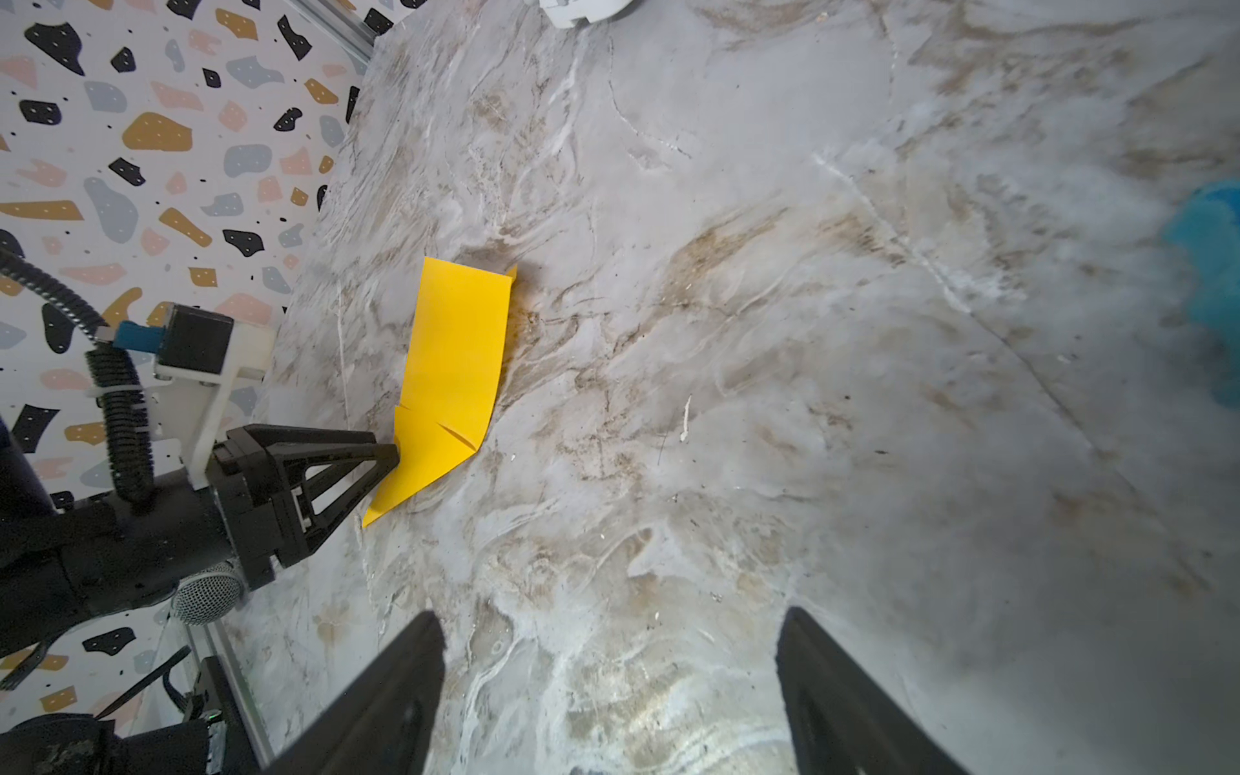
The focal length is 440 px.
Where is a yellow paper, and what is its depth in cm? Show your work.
Position in the image: (454, 359)
Edges: (422, 488), (474, 268)
Apparent size = sqrt((474 - 422)^2 + (488 - 268)^2) = 226 px
Real size ≈ 14.2 cm
Depth = focal length * real size / apparent size = 440 * 14.2 / 226 = 27.6 cm
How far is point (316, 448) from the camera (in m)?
0.270
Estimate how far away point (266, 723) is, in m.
0.352
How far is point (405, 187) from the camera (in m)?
0.433
